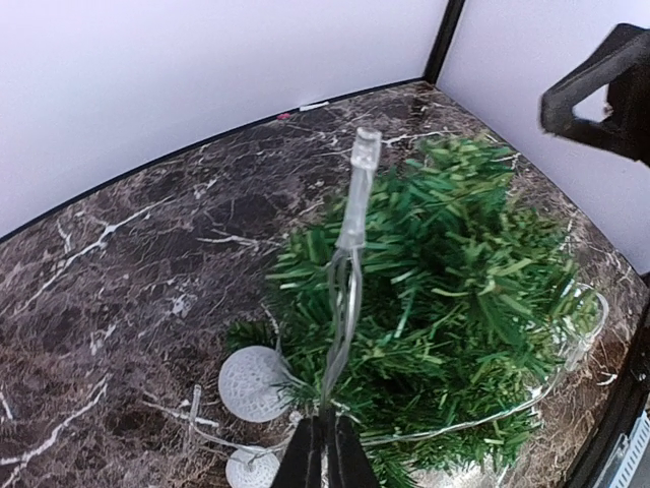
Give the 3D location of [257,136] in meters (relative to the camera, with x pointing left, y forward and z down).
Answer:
(0.098, 0.558, -0.181)

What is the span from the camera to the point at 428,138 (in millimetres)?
614

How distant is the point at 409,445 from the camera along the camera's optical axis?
13.8cm

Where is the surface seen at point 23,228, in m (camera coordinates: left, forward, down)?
(0.460, 0.414, -0.027)

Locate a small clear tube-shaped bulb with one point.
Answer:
[366, 153]

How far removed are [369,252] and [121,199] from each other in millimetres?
443

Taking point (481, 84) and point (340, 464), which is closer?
point (340, 464)

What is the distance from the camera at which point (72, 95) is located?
0.357 m

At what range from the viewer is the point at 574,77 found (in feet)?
0.319

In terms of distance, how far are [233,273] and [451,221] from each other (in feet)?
1.079

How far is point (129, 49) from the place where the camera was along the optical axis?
36.8 centimetres

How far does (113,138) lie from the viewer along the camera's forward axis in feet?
1.475

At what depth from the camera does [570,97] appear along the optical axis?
0.101 m

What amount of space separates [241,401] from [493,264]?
0.519 feet

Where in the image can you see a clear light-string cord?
(345, 295)

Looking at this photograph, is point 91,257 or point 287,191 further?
point 287,191

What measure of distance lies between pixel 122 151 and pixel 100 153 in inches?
1.47

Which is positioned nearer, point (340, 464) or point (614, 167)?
point (340, 464)

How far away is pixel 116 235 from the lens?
41.7 cm
